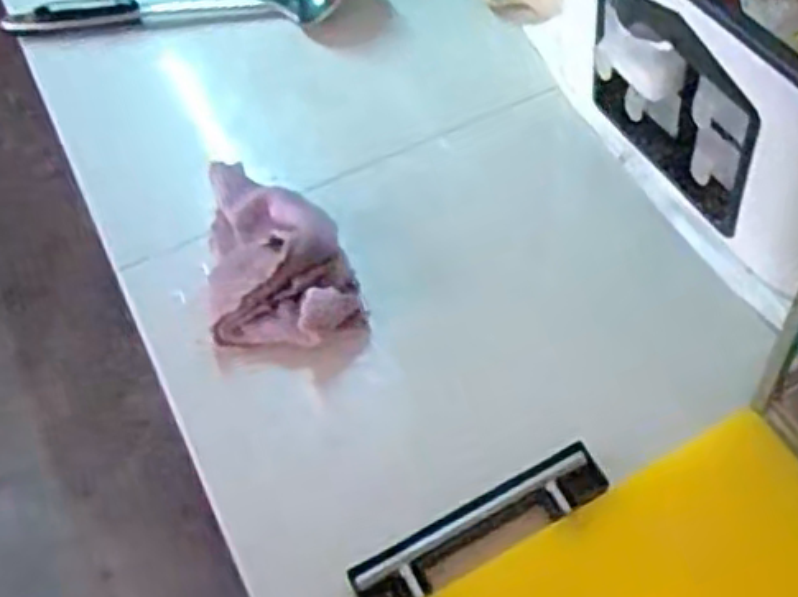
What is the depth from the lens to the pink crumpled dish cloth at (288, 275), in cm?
67.4
